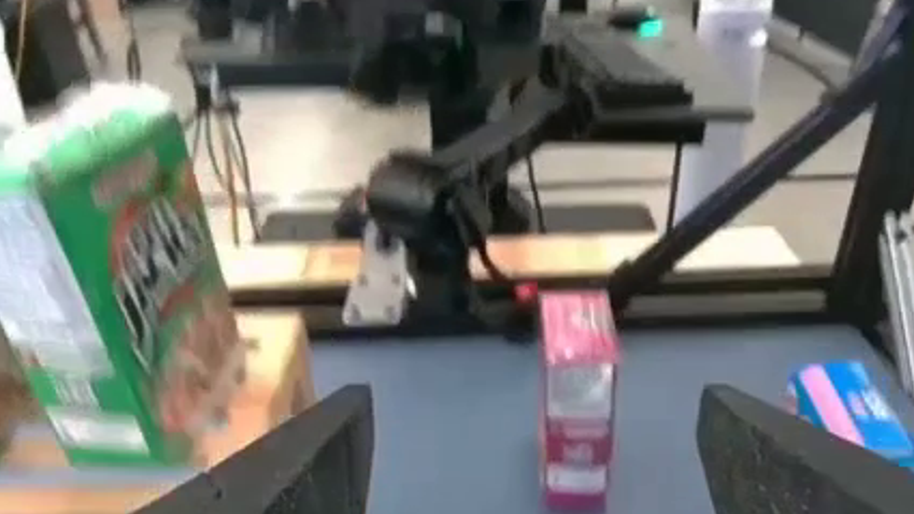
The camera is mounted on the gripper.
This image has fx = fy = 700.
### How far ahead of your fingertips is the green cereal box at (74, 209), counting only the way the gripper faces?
About 10 centimeters.

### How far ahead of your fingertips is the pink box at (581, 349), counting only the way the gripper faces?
About 26 centimeters.

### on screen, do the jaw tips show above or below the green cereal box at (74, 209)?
In the image, the jaw tips are below the green cereal box at (74, 209).

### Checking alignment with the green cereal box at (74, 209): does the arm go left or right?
The green cereal box at (74, 209)? left.

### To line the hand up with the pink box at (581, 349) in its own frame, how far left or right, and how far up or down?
Move the gripper 5 centimeters right and 11 centimeters down.

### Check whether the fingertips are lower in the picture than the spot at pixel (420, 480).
No.

